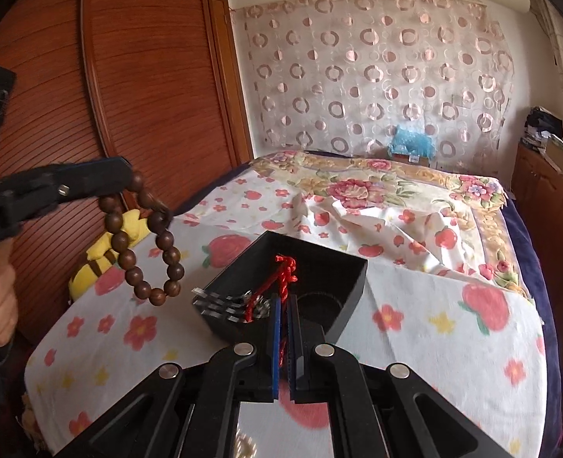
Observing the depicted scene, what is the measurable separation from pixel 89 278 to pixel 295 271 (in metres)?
0.58

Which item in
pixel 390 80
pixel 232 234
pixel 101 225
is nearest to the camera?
pixel 232 234

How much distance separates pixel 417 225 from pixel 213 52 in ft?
4.20

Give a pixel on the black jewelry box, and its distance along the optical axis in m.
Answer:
(316,276), 0.266 m

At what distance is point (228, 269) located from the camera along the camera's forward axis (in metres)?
0.25

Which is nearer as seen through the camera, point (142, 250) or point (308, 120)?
point (142, 250)

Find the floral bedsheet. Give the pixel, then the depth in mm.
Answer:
(440, 330), 196 mm

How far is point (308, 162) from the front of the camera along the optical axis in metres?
1.33

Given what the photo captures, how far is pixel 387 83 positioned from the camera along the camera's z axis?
1474mm

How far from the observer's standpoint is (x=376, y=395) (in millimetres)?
60

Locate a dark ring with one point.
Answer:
[318,303]

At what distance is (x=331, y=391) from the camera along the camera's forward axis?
0.06m

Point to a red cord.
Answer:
[280, 276]

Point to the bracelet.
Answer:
(144,241)

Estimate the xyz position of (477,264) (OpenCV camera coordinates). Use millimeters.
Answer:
(601, 99, 548)

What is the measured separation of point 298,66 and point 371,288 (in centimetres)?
202.5

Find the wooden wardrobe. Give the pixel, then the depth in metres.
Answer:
(148, 97), 0.774 metres

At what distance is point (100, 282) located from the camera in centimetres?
33.5

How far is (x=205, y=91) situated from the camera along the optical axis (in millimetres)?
1045

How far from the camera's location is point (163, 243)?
131 mm

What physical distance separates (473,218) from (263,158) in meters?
1.15

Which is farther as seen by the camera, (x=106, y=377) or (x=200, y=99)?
(x=200, y=99)

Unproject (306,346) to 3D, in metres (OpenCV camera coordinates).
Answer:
(0.010, 0.044, 0.082)
